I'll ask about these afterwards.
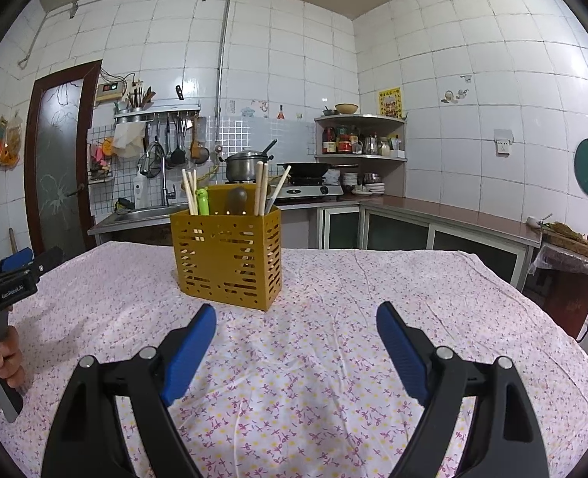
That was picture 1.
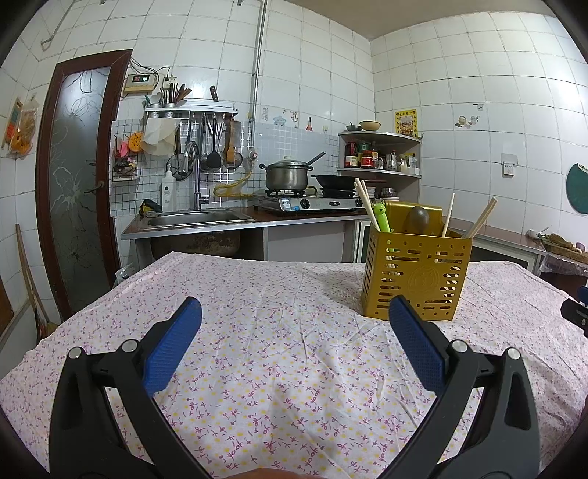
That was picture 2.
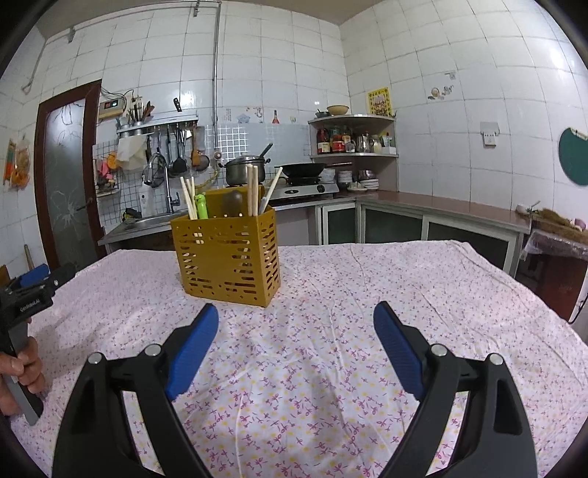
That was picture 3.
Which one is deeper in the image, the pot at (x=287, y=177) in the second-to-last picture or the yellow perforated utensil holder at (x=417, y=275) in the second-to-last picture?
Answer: The pot
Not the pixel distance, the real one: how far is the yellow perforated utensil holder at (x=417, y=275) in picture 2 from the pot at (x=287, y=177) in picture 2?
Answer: About 1035mm
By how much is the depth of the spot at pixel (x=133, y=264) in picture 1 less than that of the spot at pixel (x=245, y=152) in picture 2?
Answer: 973mm
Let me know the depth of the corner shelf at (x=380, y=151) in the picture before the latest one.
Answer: About 1902mm
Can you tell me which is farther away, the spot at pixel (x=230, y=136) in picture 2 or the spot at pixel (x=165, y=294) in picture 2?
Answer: The spot at pixel (x=230, y=136) in picture 2
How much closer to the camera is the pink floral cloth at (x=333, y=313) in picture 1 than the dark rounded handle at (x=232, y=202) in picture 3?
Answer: 55mm
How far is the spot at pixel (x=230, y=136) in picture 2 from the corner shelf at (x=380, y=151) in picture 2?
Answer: About 1360mm
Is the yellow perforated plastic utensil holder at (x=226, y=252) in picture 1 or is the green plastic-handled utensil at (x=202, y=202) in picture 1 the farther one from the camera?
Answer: The green plastic-handled utensil
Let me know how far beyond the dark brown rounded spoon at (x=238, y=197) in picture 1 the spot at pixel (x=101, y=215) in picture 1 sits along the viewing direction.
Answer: About 843mm
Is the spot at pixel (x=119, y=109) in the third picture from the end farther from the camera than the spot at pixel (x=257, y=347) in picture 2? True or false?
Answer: True
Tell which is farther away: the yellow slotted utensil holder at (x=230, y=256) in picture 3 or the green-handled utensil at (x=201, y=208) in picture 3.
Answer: The green-handled utensil
